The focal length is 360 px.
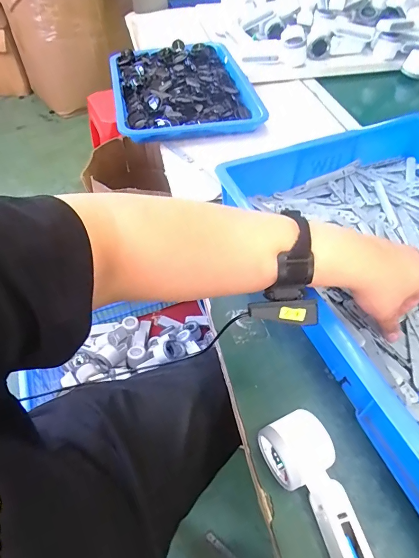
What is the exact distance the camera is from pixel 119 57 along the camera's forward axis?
985 millimetres

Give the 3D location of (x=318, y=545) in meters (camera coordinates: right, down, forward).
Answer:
(0.101, 0.246, 0.329)

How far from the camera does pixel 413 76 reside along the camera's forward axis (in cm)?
95.7

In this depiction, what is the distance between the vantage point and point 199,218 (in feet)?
1.094

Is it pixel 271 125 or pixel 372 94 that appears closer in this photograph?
pixel 271 125

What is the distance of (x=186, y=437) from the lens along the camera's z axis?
51.3cm

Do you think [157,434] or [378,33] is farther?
[378,33]

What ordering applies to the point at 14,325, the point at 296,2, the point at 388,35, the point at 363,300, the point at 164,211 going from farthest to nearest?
the point at 296,2 > the point at 388,35 > the point at 363,300 > the point at 164,211 > the point at 14,325

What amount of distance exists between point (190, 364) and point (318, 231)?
0.353 meters

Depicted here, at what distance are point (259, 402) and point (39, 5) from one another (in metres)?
2.541

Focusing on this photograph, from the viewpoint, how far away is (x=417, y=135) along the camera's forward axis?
63.9cm

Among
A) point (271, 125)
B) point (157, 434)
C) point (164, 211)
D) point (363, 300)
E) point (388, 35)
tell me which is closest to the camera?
point (164, 211)

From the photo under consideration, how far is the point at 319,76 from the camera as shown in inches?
38.59

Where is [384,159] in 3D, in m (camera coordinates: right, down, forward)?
(0.325, -0.221, 0.662)

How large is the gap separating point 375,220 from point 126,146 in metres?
1.047

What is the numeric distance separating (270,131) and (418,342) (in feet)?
1.815

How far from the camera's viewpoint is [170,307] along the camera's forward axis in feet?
4.445

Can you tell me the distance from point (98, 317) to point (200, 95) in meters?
0.793

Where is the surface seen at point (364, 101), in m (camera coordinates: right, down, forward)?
(0.462, -0.528, 1.061)

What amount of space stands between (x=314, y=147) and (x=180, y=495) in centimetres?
58.3

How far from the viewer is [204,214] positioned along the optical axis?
0.334 metres

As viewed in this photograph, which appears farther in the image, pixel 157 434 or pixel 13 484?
pixel 157 434

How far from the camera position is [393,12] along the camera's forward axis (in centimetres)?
100.3
